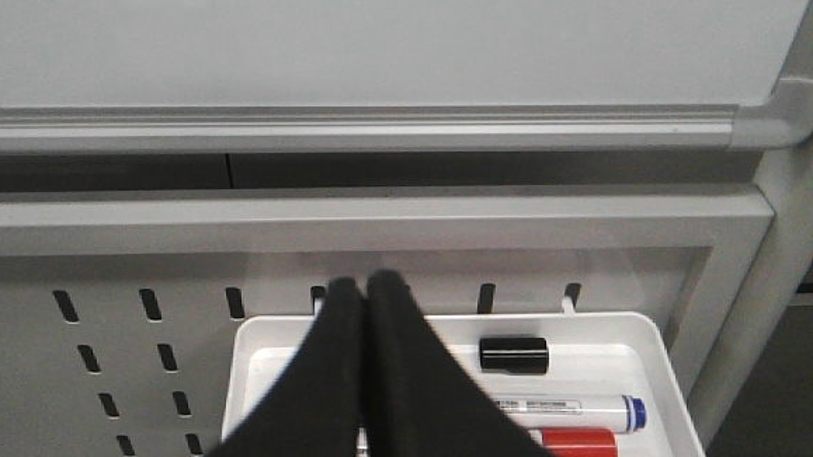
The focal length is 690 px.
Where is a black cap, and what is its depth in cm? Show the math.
Pixel: (516, 353)
Opposite edges: (479, 356), (548, 356)
Size in pixels = 548 - 479 = 69 px
Real size ≈ 3.2 cm
Distance from the camera = focal length × real size / size in pixels = 690 × 3.2 / 69 = 32.0 cm
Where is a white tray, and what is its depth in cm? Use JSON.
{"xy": [659, 358], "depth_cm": 32.1}
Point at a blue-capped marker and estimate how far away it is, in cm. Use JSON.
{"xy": [576, 408], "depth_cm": 31.9}
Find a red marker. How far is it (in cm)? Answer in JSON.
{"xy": [567, 446], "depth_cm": 30.5}
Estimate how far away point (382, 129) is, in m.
0.274
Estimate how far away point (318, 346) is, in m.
0.088
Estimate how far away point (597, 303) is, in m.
0.357
